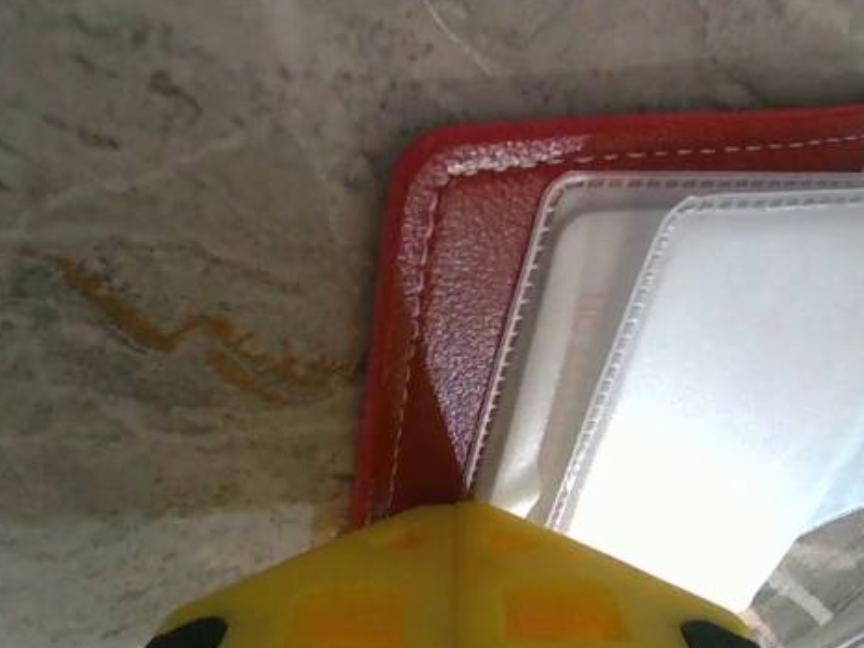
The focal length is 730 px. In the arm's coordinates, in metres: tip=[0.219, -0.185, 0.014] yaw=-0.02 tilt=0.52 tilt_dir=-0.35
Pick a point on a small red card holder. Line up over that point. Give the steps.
Small red card holder: pixel (467, 186)
Going straight down, the gripper lands at: (431, 513)
Offset right in the picture ~ 0.002 m
Offset up in the picture ~ 0.051 m
Picture right, in the arm's axes = (cos(yaw), sin(yaw)) = (cos(-0.02), sin(-0.02)) = (1.000, -0.020)
Picture up, in the arm's axes = (-sin(yaw), cos(yaw)) = (0.020, 1.000)
Move = offset right * picture right + offset up * picture up = 0.002 * (1.000, -0.020) + 0.051 * (0.020, 1.000) = (0.003, 0.051) m
Target = tip + move = (0.219, -0.185) + (0.003, 0.051) = (0.222, -0.134) m
Length of the move = sqrt(0.003**2 + 0.051**2) = 0.051 m
Lined up before the move (within 0.02 m)? 0.051 >= 0.02, so no
